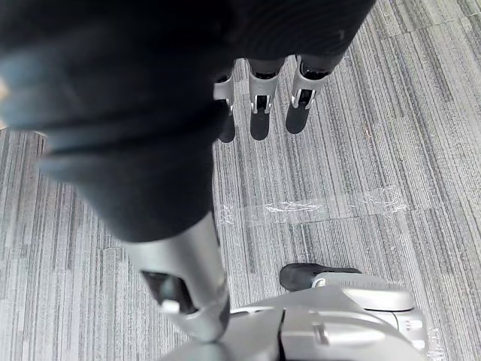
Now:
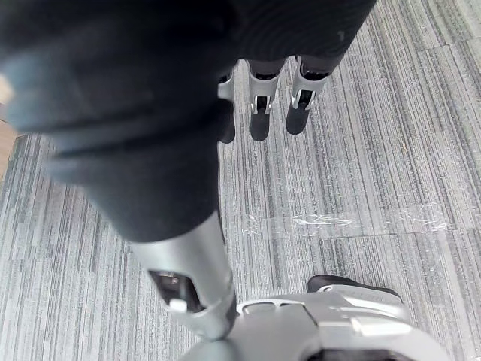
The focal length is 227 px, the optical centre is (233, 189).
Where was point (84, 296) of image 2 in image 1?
[61, 294]
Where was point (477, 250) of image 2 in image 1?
[433, 228]
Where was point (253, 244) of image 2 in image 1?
[228, 234]
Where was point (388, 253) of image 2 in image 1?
[353, 235]
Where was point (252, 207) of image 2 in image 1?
[226, 198]
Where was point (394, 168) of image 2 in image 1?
[358, 154]
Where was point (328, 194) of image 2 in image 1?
[298, 181]
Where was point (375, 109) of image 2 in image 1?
[340, 97]
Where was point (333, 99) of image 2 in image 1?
hidden
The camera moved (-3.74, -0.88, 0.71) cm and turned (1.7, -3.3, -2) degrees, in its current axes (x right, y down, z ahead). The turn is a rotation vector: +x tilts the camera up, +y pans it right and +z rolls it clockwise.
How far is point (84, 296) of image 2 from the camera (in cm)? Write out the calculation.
In image 1: (61, 294)
Lens distortion: small
Corrected for the turn = (61, 294) rotated by (-1.7, 3.3, 2) degrees = (75, 292)
Parallax in x = 75 − 84 = -9 px, too small to triangulate
Depth ≈ 77.7 cm
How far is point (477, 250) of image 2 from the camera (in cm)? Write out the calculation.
In image 1: (433, 228)
Lens distortion: too large to triangulate
Depth ≈ 42.9 cm
